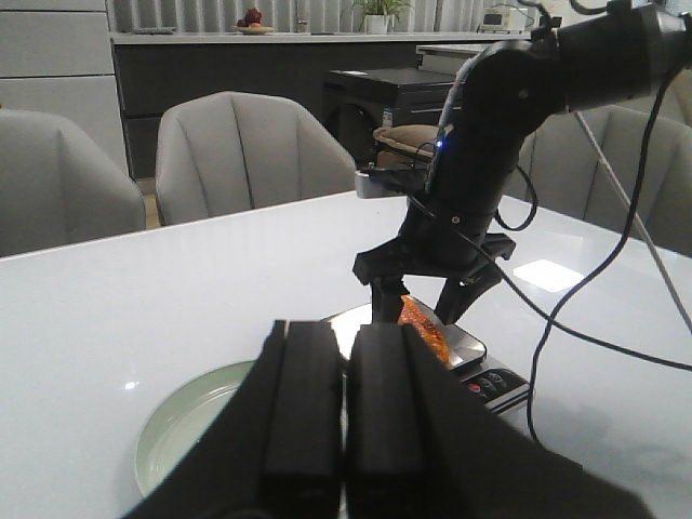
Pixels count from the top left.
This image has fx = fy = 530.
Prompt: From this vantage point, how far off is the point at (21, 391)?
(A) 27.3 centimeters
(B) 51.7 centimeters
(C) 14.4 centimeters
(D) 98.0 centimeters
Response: (B)

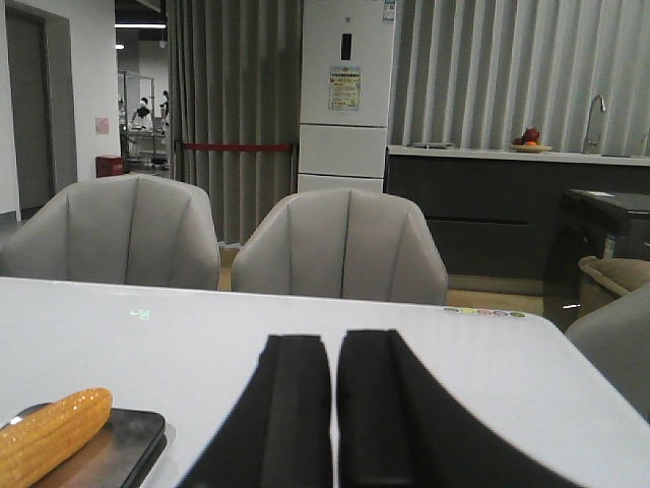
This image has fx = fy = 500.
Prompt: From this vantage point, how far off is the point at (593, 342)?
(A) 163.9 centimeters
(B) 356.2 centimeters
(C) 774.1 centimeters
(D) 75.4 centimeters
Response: (D)

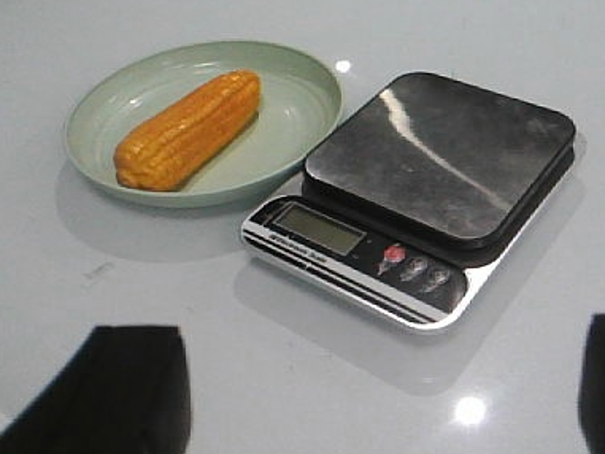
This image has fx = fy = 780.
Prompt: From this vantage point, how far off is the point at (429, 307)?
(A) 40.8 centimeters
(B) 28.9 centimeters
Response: (A)

